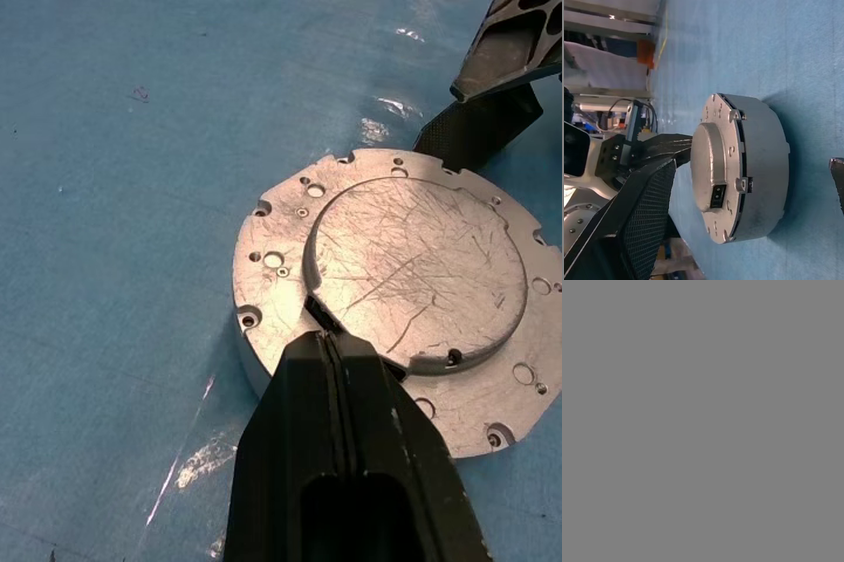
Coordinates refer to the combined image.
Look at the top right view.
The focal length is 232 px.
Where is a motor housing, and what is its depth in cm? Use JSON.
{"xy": [762, 169], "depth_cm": 11.7}
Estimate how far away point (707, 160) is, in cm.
12.9
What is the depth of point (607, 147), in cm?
20.5
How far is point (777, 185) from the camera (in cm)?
12.0
